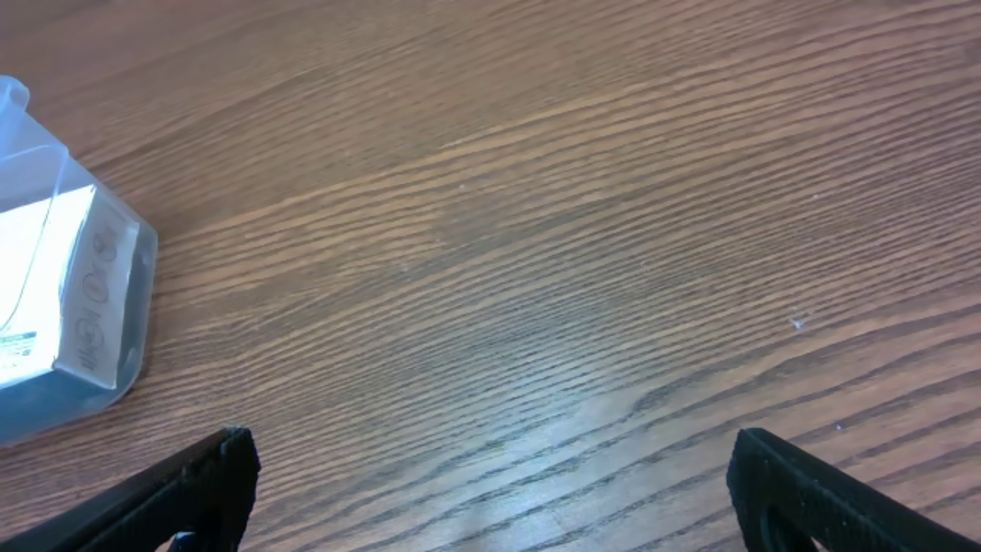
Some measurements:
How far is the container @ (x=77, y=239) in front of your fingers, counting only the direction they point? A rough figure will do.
6 inches

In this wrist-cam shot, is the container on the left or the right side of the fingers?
left

